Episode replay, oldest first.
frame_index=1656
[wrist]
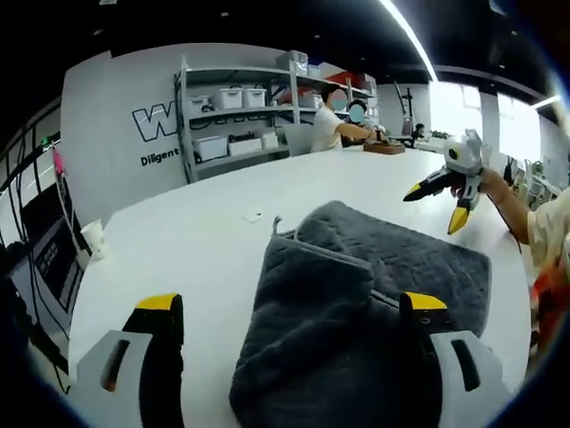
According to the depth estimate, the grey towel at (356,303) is 14 centimeters from the camera.
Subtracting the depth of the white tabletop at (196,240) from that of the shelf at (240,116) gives 217 centimeters.
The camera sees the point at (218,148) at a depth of 210 centimeters.
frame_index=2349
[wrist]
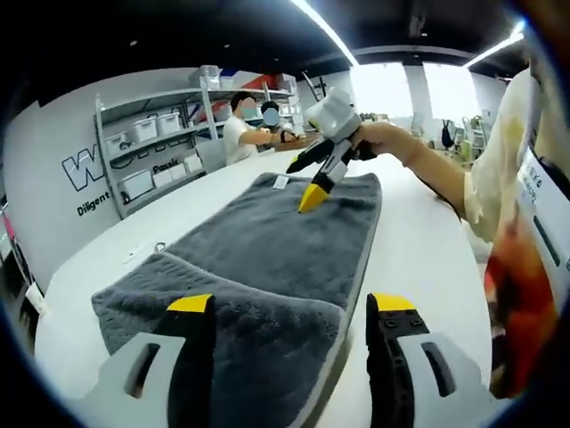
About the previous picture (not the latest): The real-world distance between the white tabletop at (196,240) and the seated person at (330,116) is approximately 153 centimeters.
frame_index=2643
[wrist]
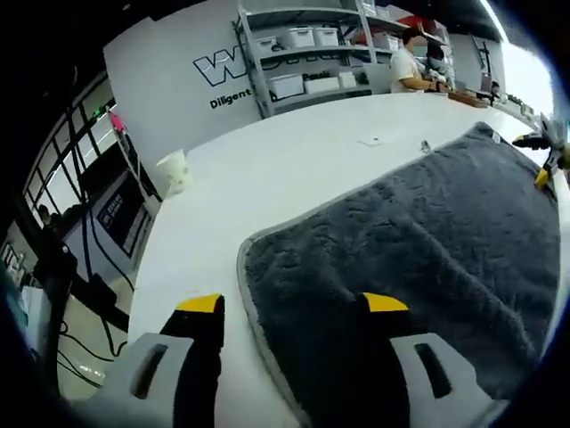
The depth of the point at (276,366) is 10 centimeters.
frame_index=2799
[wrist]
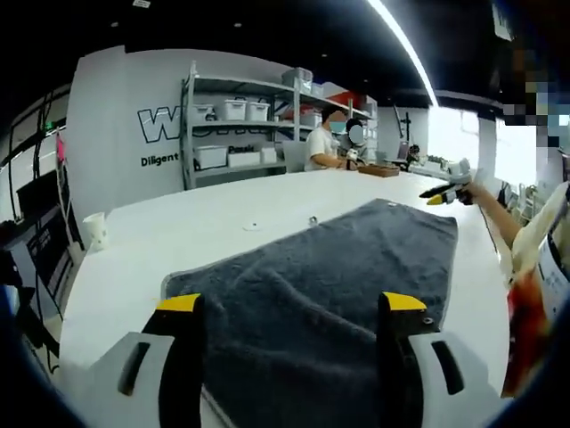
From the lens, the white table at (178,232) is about 42 centimeters away.
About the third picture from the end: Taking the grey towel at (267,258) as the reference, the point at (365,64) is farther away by 380 centimeters.
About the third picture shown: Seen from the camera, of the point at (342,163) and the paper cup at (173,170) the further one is the paper cup at (173,170).
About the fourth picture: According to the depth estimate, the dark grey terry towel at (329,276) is 27 centimeters from the camera.
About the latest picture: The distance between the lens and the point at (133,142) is 163 centimeters.
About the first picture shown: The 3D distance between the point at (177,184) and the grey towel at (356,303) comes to 260 centimeters.
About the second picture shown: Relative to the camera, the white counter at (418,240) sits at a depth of 19 centimeters.
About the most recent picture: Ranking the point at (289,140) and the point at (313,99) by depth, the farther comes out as the point at (289,140).
